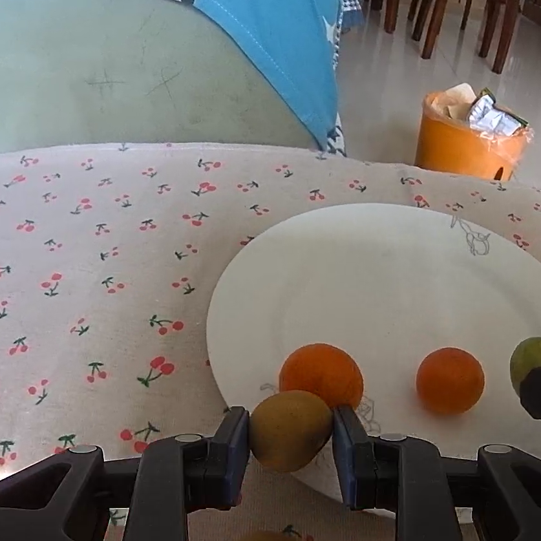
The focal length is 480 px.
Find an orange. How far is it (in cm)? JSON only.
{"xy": [324, 371], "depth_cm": 16.7}
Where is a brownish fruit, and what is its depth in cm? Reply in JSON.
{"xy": [292, 424], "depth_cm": 14.0}
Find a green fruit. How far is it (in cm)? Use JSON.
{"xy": [532, 354], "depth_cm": 17.0}
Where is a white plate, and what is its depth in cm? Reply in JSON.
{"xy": [389, 284], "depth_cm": 26.7}
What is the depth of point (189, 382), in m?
0.214
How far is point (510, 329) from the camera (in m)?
0.248
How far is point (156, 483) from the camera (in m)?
0.083
